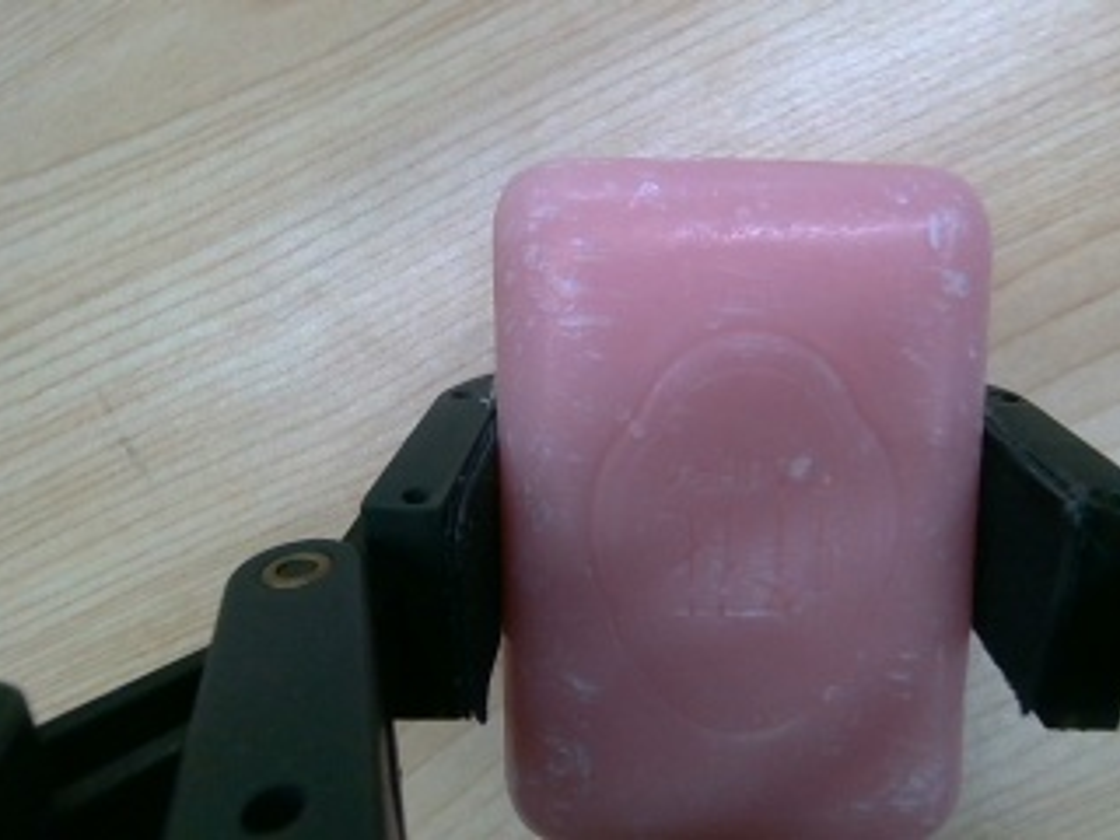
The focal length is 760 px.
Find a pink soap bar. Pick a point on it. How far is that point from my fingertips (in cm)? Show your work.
Where the fingertips would meet: at (712, 470), depth: about 11.4 cm
Pink soap bar: at (743, 302), depth: about 6.7 cm
Ahead = object depth - fingertip depth = 6.7 - 11.4 = -4.7 cm
Right of the fingertips: about -0.1 cm
Down from the fingertips: about -1.8 cm
Straight-line distance = sqrt(ahead^2 + right^2 + down^2) = sqrt((-4.7)^2 + (-0.1)^2 + (-1.8)^2) = 5.0 cm
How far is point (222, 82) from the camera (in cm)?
12.3
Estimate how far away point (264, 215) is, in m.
0.125
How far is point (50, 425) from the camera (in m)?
0.130
